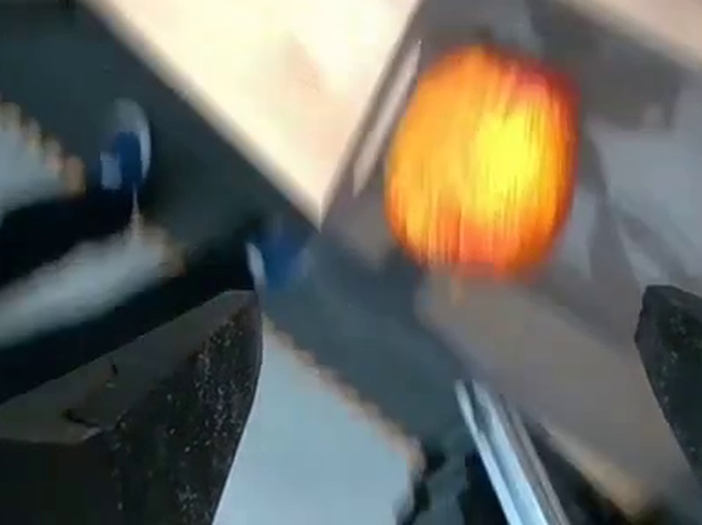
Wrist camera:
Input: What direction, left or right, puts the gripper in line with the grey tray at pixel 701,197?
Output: Right
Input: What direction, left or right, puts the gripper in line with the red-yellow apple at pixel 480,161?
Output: Right
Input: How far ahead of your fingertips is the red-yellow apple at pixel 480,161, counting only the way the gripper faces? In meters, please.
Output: 0.111 m
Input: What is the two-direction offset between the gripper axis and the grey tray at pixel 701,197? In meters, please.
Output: Right 0.120 m; down 0.034 m
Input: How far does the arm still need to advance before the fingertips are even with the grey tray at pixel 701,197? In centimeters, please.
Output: 14.6 cm
